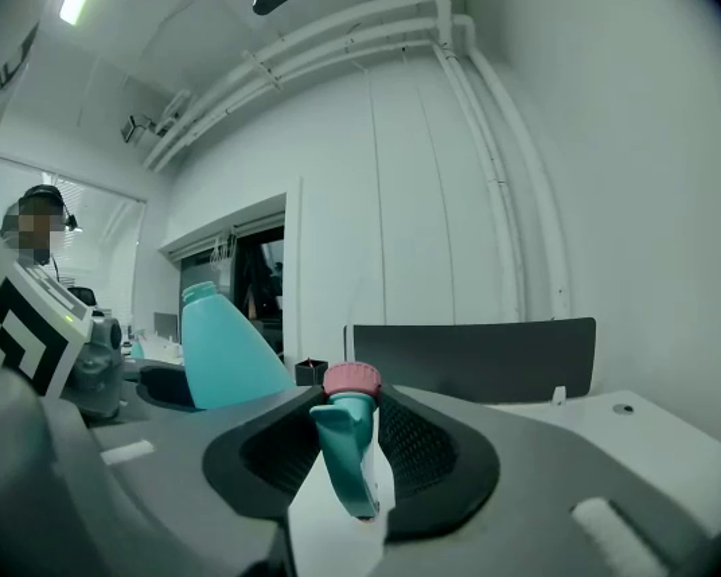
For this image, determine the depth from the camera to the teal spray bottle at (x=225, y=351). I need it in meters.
The teal spray bottle at (x=225, y=351) sits about 0.115 m away.

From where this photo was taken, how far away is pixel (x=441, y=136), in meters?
Roughly 0.828 m.

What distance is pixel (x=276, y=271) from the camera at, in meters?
1.545 m, roughly.

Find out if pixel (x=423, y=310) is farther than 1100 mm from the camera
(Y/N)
N

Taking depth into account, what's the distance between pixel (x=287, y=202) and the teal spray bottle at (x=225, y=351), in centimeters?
Just about 116.9 cm.

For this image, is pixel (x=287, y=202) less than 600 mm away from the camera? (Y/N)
N

